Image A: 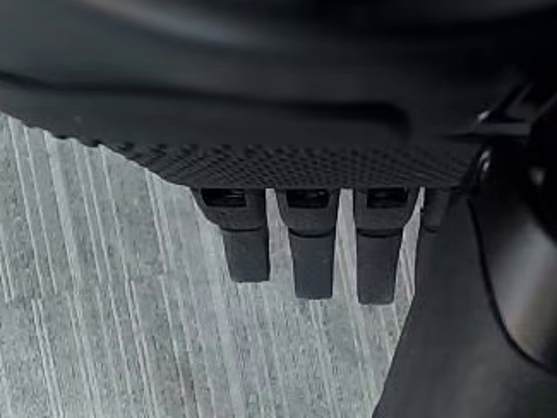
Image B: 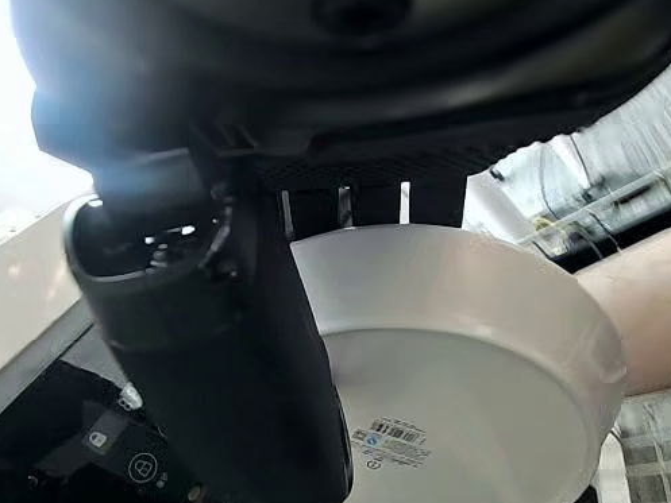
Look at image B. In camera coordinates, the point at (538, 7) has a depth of 4.6 cm.
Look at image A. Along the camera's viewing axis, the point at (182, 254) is 57.4 cm out.
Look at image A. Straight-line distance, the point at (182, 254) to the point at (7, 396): 23.2 cm.
